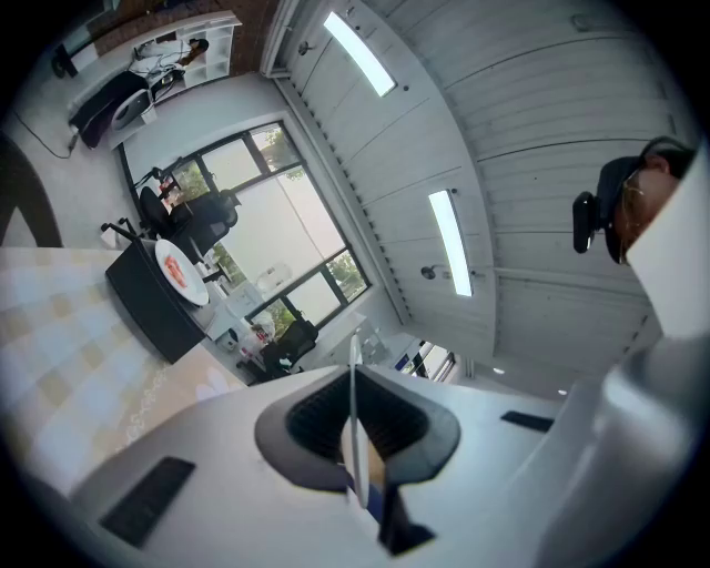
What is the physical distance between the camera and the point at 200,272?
1.61 metres

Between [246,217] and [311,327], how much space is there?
1.93 metres

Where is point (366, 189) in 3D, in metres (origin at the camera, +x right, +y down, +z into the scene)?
(0.215, -1.429, 2.383)

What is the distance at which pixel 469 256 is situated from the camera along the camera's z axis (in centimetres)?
177.8

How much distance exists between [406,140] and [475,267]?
5.553 ft

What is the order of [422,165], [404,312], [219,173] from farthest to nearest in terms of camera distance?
[404,312] → [219,173] → [422,165]

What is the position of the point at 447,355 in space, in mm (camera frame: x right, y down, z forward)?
(2553, 1989, 3947)

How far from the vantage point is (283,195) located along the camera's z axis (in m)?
2.46

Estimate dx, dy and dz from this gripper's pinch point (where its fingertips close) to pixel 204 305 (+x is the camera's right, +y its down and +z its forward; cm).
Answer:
(-33.0, -0.1, 18.4)

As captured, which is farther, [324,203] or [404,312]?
[404,312]

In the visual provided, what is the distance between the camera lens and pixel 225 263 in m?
2.15

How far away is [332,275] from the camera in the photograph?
299.5cm

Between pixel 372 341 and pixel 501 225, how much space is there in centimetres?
235.8

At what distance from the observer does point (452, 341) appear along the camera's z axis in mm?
2831

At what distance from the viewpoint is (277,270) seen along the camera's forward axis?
78.96 inches

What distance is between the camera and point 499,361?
209.5 cm

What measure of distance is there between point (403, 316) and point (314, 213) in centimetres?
275.0

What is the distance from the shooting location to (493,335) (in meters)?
2.00

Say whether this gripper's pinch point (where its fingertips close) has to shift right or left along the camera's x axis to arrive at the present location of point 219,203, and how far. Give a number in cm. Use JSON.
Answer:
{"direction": "left", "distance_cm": 125.4}

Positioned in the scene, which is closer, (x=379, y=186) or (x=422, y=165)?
(x=422, y=165)

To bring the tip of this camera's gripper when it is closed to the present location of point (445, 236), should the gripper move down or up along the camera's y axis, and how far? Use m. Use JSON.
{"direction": "up", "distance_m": 0.501}

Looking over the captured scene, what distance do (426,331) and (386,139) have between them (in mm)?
3388

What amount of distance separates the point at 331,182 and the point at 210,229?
6.352ft

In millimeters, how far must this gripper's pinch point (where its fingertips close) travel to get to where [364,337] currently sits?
2598

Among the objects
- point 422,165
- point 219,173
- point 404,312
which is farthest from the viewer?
point 404,312

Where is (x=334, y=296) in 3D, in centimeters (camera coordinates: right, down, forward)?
(-33.5, 27.6, 306.3)
